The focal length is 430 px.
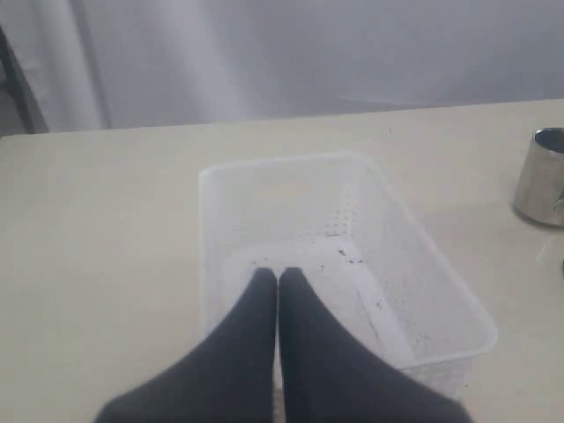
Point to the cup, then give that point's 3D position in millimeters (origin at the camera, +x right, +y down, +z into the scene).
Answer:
(541, 176), at (247, -15, 415)

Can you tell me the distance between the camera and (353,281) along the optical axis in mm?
374

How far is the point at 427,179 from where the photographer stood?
520 mm

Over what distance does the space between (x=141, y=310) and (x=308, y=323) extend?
1.003 ft

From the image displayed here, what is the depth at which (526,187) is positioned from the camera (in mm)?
435

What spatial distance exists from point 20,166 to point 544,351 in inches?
24.32

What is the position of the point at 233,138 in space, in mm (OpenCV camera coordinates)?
(-68, -79, 638)

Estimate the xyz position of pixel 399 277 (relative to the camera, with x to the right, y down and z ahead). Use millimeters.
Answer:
(93, 66, 340)

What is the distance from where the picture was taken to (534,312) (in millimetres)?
345

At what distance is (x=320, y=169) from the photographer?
0.390m

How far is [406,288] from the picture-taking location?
330 millimetres

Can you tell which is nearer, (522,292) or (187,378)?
(187,378)

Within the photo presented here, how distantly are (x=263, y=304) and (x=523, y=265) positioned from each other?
1.220 feet

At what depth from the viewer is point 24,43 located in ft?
2.161

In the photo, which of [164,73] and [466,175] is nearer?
[466,175]

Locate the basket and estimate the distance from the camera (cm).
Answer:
(291,162), 37.9 cm

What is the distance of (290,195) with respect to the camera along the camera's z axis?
39.9 centimetres

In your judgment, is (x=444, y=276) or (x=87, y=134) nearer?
(x=444, y=276)

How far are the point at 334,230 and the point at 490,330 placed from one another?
204 millimetres
